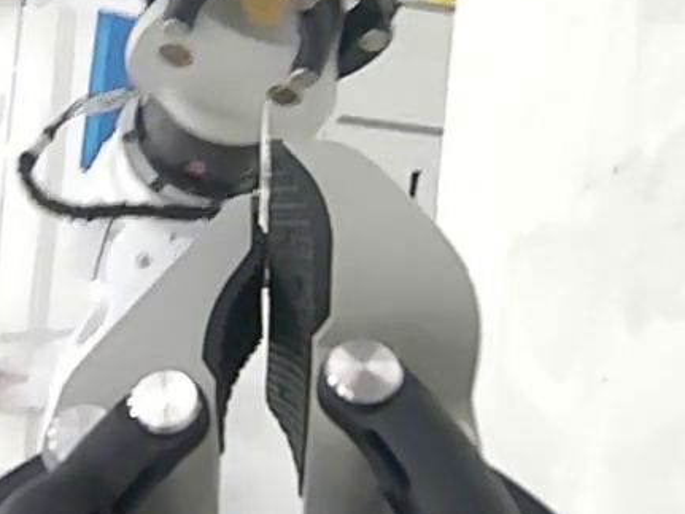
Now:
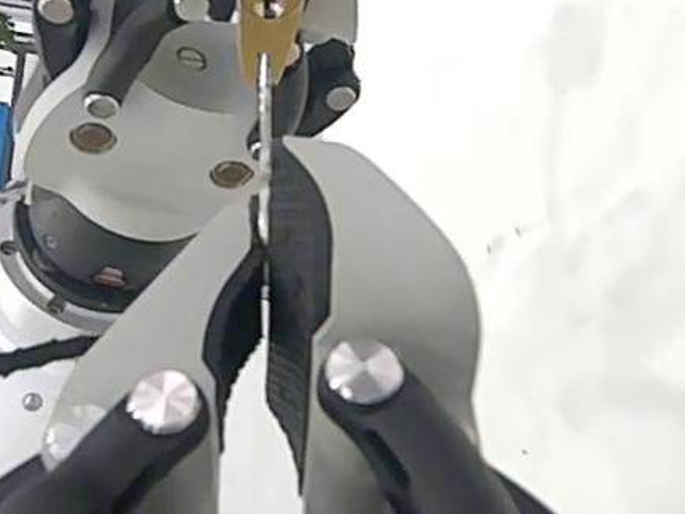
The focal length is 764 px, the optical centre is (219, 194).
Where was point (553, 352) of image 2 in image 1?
[622, 264]
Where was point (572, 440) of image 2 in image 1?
[630, 344]
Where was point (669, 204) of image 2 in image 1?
out of view
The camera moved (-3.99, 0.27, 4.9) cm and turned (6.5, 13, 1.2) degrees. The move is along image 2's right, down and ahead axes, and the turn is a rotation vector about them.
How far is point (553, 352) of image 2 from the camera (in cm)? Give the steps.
Match in image 1: (622, 264)
Lens distortion: small
With the camera's turn undone = (622, 264) rotated by (-6.5, -13, -1.2) degrees = (427, 337)
Disparity in x = 427 - 553 = -126 px
Pixels from centre = 427 - 219 = 208 px
Depth = (focal length * move right - pixels from centre * move ahead) / disparity = (764 * (-3.99) - 208 * 4.9) / (-126) = (-3048.36 - 1019.2) / (-126) = -4067.56 / (-126) = 32.3 cm
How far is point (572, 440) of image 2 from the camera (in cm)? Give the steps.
Match in image 1: (630, 344)
Lens distortion: small
With the camera's turn undone = (630, 344) rotated by (-6.5, -13, -1.2) degrees = (439, 412)
Disparity in x = 439 - 572 = -133 px
Pixels from centre = 439 - 219 = 220 px
Depth = (focal length * move right - pixels from centre * move ahead) / disparity = (764 * (-3.99) - 220 * 4.9) / (-133) = (-3048.36 - 1078) / (-133) = -4126.36 / (-133) = 31.0 cm
